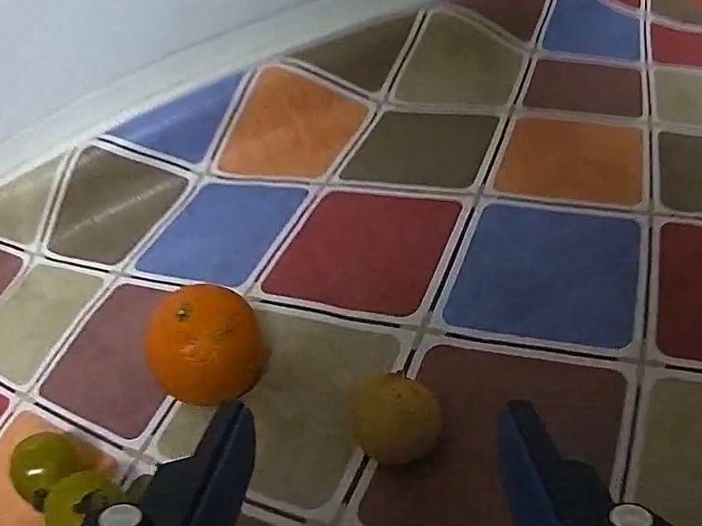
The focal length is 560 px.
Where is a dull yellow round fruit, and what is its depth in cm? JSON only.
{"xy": [395, 416], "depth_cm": 15.0}
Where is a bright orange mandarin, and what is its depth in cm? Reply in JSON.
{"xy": [205, 344], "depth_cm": 17.1}
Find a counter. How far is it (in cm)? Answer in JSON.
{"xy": [562, 281], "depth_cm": 19.8}
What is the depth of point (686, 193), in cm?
21.8
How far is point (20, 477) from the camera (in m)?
0.151
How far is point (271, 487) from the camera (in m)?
0.160
